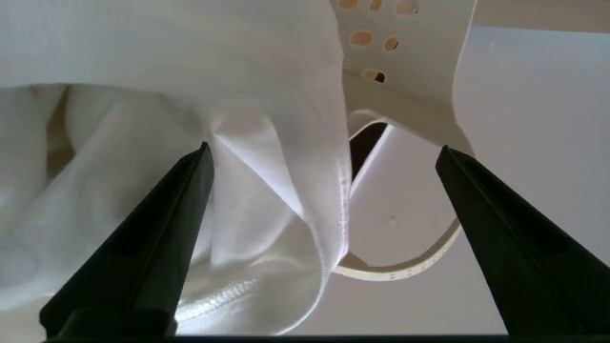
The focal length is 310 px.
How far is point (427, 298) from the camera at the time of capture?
48.6 centimetres

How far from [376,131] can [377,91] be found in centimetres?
40.1

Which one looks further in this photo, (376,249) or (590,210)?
(376,249)

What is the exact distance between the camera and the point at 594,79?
18.30 inches

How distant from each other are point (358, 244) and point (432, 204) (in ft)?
0.495

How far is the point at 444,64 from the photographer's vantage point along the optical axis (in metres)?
0.234

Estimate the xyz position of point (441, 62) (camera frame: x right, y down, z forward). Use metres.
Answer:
(0.107, -0.083, 0.235)

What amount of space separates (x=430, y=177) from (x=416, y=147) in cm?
6.8

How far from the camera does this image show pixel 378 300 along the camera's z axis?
1.726ft

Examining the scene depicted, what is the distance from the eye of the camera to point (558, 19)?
0.512m

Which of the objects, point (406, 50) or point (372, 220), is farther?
point (372, 220)

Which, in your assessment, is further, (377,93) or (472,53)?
(472,53)

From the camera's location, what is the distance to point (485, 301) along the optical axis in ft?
1.453

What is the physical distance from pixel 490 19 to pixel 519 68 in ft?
0.420

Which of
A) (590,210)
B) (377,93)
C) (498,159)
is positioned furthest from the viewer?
(498,159)

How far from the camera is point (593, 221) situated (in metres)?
0.408

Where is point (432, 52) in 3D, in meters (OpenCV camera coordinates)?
(0.102, -0.092, 0.241)

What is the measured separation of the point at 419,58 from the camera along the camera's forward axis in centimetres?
24.4

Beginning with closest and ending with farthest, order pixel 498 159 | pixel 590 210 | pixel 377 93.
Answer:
pixel 377 93
pixel 590 210
pixel 498 159

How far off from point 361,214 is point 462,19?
421mm

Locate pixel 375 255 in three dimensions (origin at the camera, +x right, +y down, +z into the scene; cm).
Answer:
(13.1, 15.5, 55.7)

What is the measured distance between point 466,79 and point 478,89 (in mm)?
33

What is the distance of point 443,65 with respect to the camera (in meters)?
0.234
